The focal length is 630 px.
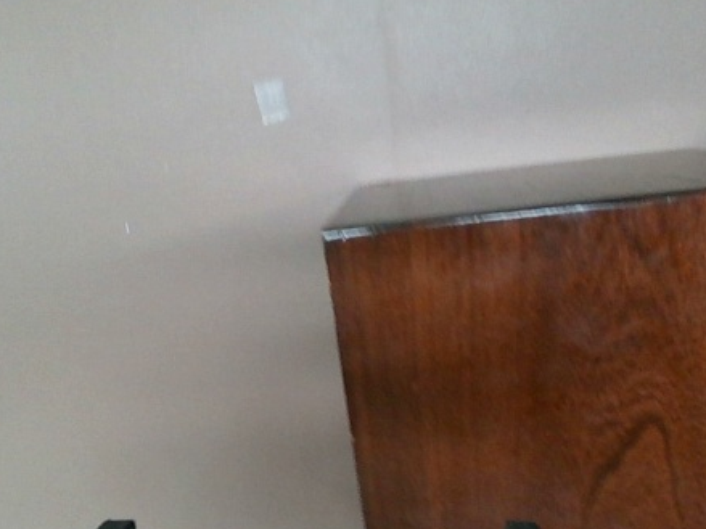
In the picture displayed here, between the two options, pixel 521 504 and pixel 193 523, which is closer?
pixel 521 504

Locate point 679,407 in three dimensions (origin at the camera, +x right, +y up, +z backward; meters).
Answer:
(0.167, -0.073, -0.311)

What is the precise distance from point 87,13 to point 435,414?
1.332 feet

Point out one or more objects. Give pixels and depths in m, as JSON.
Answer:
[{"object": "box", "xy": [597, 391], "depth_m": 0.312}]

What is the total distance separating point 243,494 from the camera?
58.3cm

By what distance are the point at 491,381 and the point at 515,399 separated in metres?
0.016

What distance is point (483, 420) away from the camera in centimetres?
32.1

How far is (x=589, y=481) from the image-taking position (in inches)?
12.74

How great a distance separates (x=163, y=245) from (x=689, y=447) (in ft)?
1.360

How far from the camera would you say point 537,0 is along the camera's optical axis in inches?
18.25

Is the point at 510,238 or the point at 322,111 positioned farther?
the point at 322,111

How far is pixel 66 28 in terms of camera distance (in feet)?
1.631

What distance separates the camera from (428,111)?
48.8 centimetres

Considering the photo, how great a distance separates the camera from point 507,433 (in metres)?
0.321

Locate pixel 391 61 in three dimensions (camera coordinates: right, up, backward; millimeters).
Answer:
(30, 153, -482)

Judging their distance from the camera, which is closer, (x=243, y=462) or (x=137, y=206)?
(x=137, y=206)

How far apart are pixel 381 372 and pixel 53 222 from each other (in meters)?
0.357

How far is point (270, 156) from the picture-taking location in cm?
50.7
